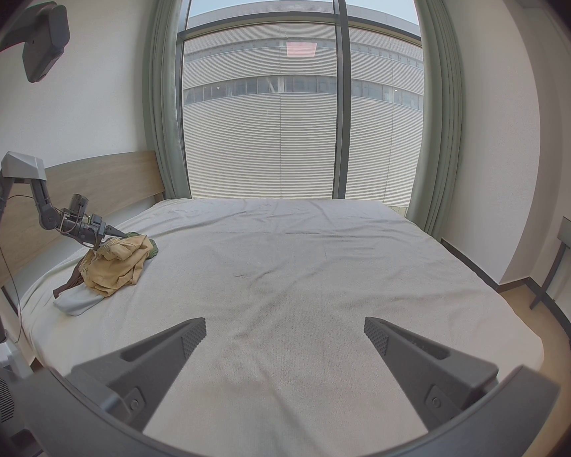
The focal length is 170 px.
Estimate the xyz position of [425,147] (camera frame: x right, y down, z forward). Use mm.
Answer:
(1155, -678, 1102)

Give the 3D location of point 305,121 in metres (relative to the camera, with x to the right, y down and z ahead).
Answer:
(0.169, -0.907, 1.313)

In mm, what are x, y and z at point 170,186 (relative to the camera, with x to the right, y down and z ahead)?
(-1063, -389, 1381)

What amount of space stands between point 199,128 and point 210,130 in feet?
0.364

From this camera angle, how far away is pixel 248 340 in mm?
314

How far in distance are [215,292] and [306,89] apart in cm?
158.8

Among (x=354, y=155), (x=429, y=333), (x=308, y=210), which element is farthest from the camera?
(x=354, y=155)

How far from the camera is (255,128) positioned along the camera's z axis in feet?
4.410

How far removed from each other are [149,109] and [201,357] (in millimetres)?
1842

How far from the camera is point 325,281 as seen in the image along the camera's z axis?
477 millimetres

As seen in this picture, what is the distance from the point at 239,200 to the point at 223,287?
95.5cm

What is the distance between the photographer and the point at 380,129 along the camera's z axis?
1193mm

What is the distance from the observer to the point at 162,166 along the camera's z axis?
1.292m

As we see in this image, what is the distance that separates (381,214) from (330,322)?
0.941 m

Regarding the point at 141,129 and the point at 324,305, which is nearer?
the point at 324,305

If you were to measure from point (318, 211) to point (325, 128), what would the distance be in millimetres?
790

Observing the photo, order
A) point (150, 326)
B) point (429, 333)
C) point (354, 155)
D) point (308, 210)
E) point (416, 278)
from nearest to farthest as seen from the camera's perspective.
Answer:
point (429, 333)
point (150, 326)
point (416, 278)
point (308, 210)
point (354, 155)

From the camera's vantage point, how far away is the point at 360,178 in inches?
53.73

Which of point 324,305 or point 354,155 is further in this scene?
point 354,155

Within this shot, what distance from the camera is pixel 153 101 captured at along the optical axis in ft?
3.395

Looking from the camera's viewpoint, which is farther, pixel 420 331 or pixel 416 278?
pixel 416 278

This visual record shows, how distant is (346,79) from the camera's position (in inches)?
40.56

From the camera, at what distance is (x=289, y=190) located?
1.543 meters
